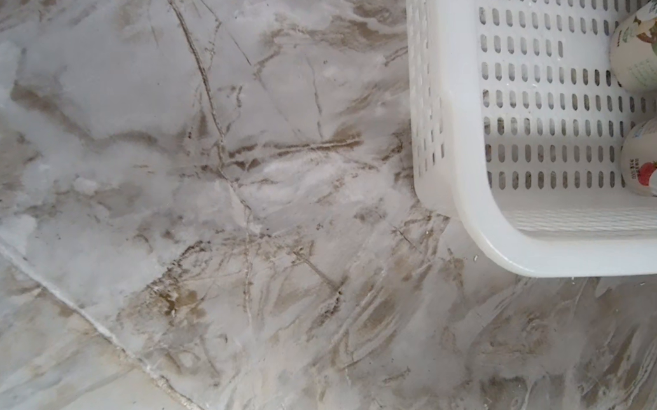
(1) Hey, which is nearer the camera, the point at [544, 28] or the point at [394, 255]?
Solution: The point at [394, 255].
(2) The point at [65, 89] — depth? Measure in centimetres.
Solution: 21.5 cm.
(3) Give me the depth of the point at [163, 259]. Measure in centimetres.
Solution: 21.8 cm.
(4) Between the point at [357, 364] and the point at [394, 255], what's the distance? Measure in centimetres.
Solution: 6.3 cm.
